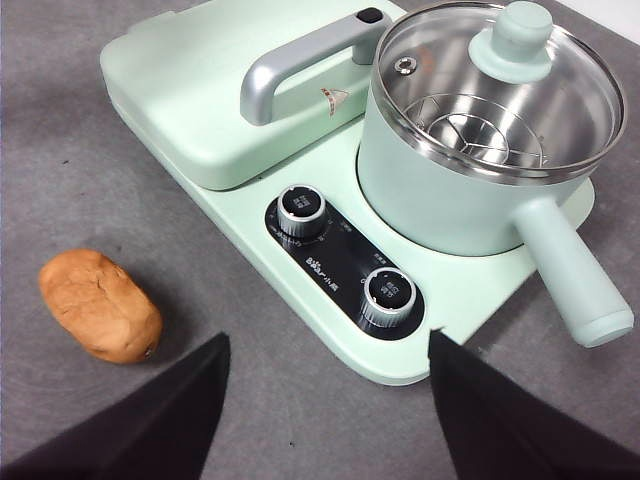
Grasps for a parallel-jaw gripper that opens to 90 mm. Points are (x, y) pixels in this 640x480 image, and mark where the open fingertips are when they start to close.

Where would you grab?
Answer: [[347, 283], [424, 319]]

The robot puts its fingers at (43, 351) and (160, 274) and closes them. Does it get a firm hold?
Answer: Yes

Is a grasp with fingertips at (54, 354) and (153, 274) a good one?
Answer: Yes

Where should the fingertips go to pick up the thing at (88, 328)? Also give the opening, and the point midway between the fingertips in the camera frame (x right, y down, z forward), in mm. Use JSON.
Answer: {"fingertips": [[60, 350], [151, 281]], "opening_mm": 72, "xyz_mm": [-154, 53, 318]}

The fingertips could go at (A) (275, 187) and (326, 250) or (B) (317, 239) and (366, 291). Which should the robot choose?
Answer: A

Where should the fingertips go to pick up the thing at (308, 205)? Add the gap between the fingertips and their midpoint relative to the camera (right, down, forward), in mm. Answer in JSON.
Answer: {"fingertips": [[266, 182], [339, 254]], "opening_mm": 79, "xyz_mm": [-19, -15, 319]}

